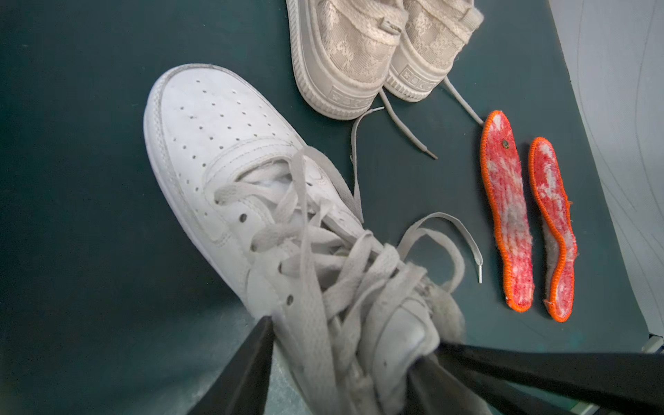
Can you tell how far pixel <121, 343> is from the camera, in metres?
~0.131 metres

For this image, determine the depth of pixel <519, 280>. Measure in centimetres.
~26.7 centimetres

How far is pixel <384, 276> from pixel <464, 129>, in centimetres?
~27.7 centimetres

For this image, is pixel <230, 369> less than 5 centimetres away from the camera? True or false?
False

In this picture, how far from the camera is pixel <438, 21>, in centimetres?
~19.2 centimetres

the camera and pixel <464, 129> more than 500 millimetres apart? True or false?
False

